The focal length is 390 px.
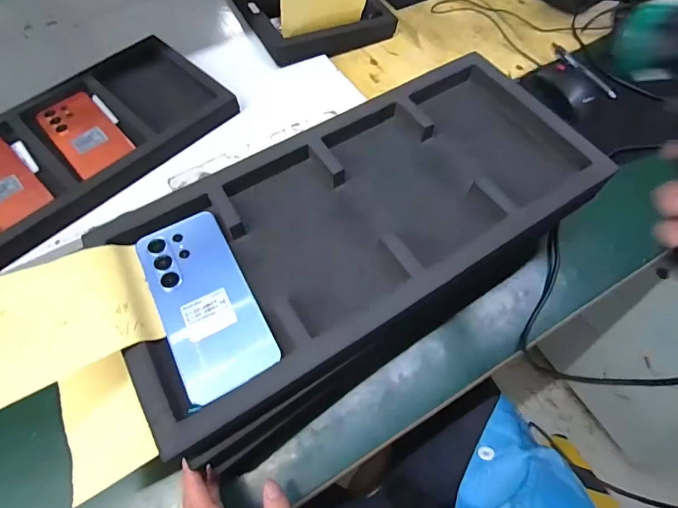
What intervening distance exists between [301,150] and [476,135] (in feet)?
0.657

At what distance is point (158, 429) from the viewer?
285mm

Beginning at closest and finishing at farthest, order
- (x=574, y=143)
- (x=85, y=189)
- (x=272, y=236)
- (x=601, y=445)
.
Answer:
(x=272, y=236) → (x=574, y=143) → (x=85, y=189) → (x=601, y=445)

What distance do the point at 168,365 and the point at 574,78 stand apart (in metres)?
0.704

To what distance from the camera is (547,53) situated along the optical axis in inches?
25.76

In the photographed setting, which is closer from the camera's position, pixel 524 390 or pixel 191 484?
pixel 191 484

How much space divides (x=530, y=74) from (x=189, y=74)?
0.541 m

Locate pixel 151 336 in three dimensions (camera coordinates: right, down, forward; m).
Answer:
(-0.155, 0.068, 0.323)

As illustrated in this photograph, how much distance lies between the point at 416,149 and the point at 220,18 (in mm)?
631

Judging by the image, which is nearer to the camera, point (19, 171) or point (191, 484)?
point (191, 484)

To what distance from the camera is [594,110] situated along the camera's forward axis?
0.617 metres

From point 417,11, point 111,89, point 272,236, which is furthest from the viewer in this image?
point 417,11

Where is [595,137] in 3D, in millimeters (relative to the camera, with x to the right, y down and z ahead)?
(411, -187, 626)

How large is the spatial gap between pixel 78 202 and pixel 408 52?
0.552m

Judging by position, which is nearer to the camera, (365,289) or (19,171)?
(365,289)

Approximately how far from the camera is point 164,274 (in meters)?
0.352

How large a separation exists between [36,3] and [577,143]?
0.885 m

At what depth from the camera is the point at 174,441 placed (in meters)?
0.281

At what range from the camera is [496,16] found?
71.1 cm

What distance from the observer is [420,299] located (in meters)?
0.329

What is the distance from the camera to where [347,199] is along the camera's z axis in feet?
1.308

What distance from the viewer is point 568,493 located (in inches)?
18.50

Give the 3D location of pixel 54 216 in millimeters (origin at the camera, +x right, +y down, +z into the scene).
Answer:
(-345, -46, 473)
